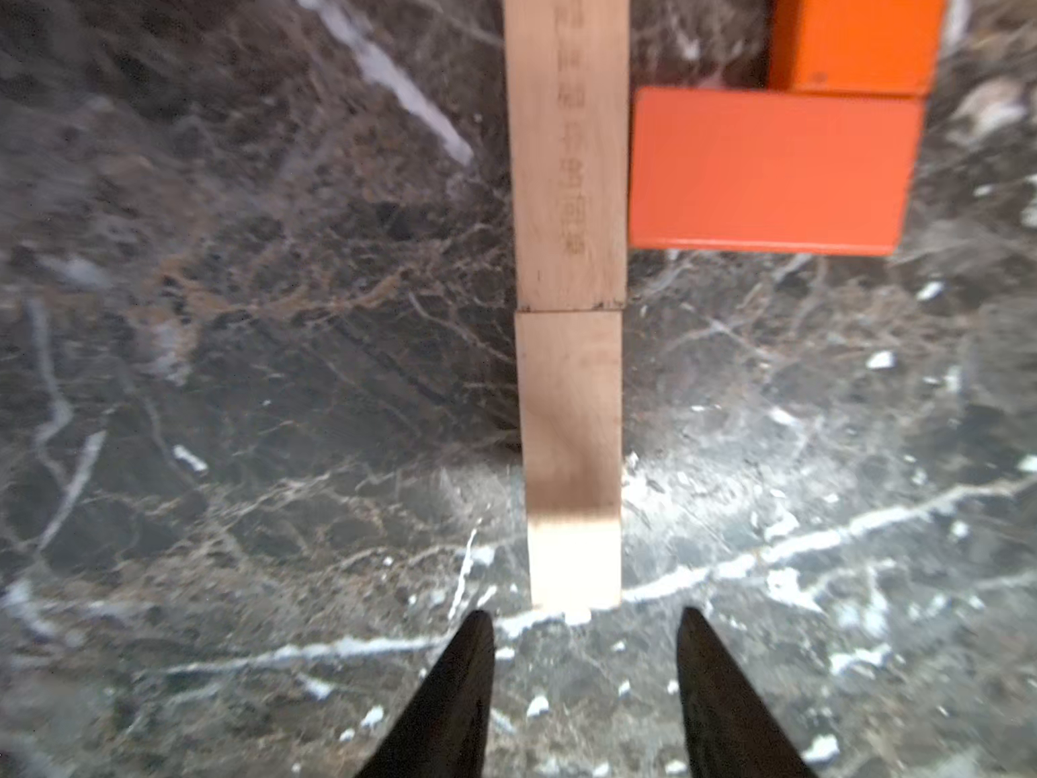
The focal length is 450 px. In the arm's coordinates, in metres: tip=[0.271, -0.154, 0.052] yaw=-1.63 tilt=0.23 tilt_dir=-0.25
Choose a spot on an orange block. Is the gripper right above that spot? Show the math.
Orange block: pixel (759, 171)
Where the gripper would land: (576, 555)
Gap right in the image ~ 0.039 m
Gap up in the image ~ 0.088 m
Image right, in the arm's axes = (cos(yaw), sin(yaw)) = (cos(-1.63), sin(-1.63)) = (-0.059, -0.998)
Image up, in the arm's axes = (-sin(yaw), cos(yaw)) = (0.998, -0.059)
Move = gap right * image right + gap up * image up = 0.039 * (-0.059, -0.998) + 0.088 * (0.998, -0.059) = (0.086, -0.044) m
New position = tip + move = (0.271, -0.154) + (0.086, -0.044) = (0.357, -0.198) m
Length of the move = sqrt(0.086**2 + (-0.044)**2) = 0.097 m
Lined up (within 0.02 m)? 0.097 >= 0.02, so no
